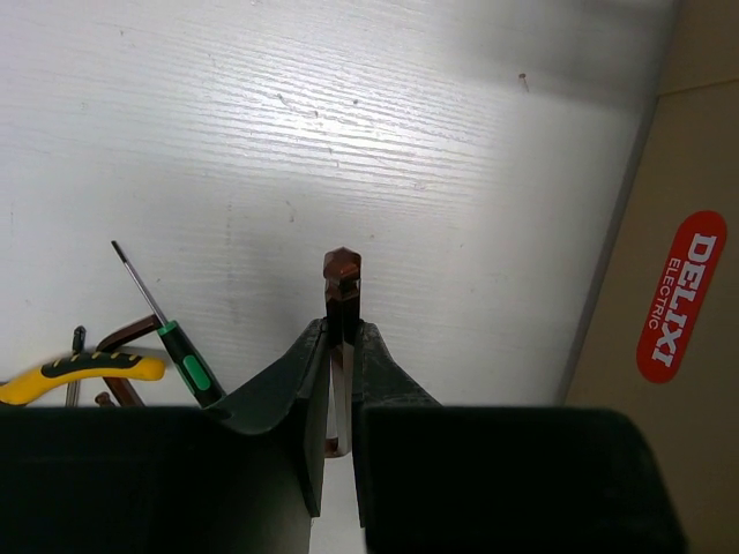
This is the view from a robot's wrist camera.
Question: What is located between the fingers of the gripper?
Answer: A brownish metal tool

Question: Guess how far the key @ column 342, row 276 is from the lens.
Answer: 0.122 m

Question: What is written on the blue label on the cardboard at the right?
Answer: The label is red rather than blue, and it reads "DELIXI ELECTRIC".

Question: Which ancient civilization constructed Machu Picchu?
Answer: Machu Picchu was constructed by the Inca civilization.

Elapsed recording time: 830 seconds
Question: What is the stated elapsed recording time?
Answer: 830 seconds

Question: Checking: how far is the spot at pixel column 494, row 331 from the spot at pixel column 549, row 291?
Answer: 0.039 m

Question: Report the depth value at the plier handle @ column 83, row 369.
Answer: 0.222 m

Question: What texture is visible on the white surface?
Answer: The white surface has a fine wood-grain texture with a few small marks.

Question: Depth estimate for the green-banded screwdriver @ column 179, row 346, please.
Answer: 0.238 m

